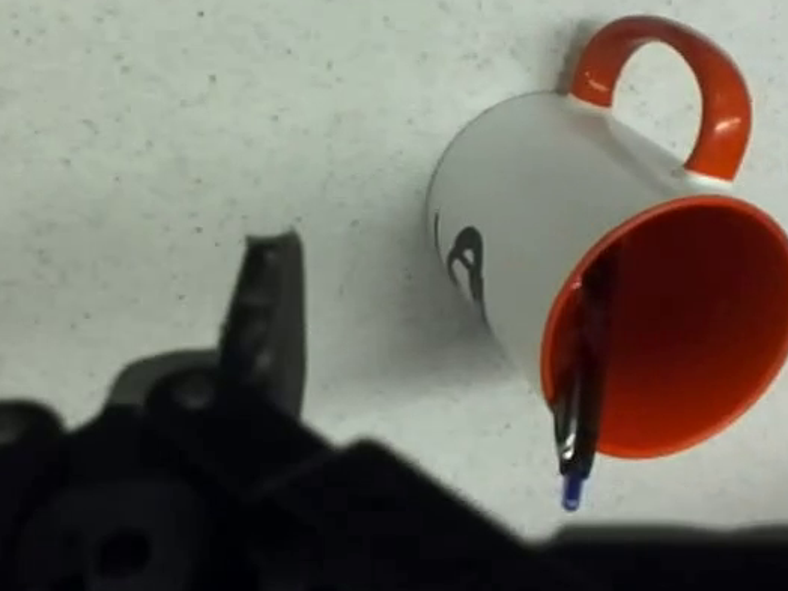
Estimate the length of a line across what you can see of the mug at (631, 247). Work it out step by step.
Physical size ≈ 12.1 cm
Endpoints: (551, 90), (725, 428)
Apparent size = √((725 - 551)² + (428 - 90)²) = 380 px
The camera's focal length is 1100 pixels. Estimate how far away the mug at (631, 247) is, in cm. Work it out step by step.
Distance = focal length · physical size / apparent size = 1100 · 12.1 / 380 = 35.0 cm
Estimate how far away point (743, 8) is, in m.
0.397
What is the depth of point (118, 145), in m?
0.350
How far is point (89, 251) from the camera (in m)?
0.359
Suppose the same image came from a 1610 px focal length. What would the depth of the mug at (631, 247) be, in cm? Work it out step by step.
Distance = focal length · physical size / apparent size = 1610 · 12.1 / 380 = 51.3 cm
